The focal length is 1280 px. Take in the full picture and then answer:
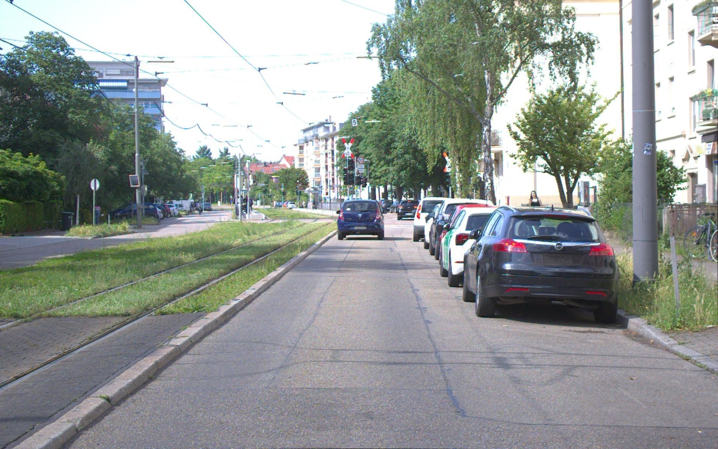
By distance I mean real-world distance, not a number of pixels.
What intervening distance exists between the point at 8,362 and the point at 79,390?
2.18 metres

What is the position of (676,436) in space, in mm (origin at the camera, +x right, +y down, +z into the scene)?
(2153, 1444, 8624)

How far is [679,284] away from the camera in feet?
57.3

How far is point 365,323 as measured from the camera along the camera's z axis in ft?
50.4

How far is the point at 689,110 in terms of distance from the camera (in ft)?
184

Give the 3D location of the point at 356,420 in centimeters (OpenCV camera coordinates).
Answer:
(0, 140, 901)

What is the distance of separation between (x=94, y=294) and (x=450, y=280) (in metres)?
7.49

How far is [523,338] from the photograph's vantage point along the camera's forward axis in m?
14.2

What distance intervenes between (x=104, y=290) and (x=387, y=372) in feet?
29.2

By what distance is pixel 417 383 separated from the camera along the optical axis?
10812 millimetres

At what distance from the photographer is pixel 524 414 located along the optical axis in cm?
933

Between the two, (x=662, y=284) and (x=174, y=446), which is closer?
(x=174, y=446)

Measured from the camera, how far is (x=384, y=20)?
44.3m

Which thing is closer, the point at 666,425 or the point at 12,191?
the point at 666,425

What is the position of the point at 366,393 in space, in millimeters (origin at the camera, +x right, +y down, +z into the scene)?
(77, 1359, 10125)

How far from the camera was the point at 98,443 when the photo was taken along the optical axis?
8075mm

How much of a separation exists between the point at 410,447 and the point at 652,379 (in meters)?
4.04

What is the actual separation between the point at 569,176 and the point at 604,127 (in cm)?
322

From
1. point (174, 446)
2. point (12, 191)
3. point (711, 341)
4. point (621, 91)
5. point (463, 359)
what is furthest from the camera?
point (621, 91)

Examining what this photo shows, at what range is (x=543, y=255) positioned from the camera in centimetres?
1596

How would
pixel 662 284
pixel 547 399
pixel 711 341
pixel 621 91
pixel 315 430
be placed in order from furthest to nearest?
1. pixel 621 91
2. pixel 662 284
3. pixel 711 341
4. pixel 547 399
5. pixel 315 430

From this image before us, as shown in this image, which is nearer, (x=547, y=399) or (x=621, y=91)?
(x=547, y=399)

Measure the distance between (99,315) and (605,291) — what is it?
6.30 meters
